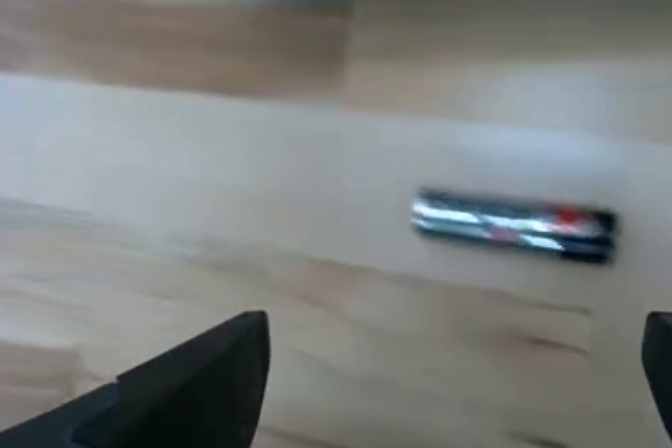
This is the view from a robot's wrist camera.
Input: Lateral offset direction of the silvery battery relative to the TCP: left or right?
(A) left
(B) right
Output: B
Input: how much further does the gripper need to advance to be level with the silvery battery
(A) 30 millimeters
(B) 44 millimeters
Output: B
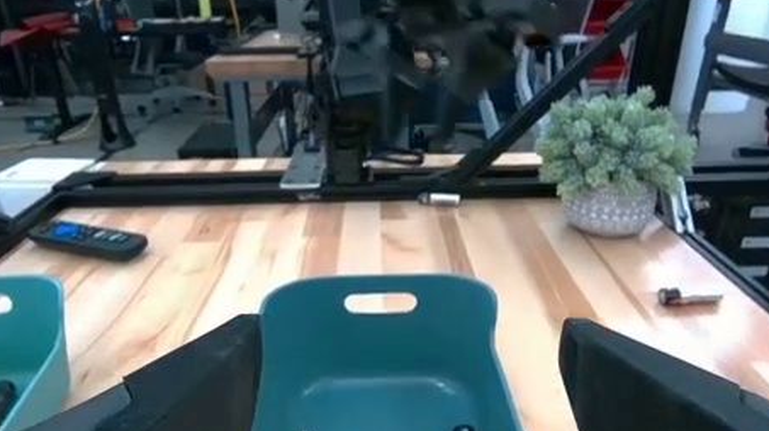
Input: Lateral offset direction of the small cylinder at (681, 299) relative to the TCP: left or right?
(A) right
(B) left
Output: A
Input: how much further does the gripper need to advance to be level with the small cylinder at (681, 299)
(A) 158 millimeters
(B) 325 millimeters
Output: B
